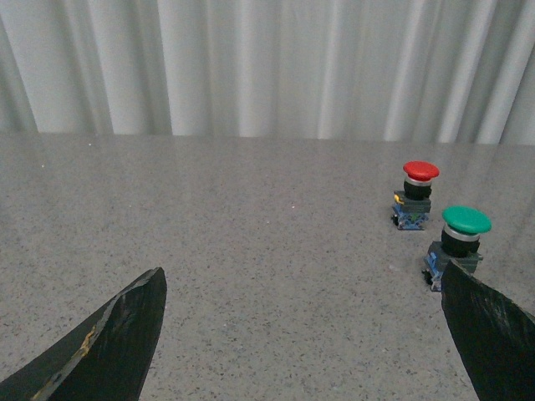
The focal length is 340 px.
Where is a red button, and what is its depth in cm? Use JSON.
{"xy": [419, 170], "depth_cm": 36.3}
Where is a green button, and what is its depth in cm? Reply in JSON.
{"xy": [466, 220], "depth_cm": 27.7}
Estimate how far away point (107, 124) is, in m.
0.72
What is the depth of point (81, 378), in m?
0.06
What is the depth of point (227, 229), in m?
0.40
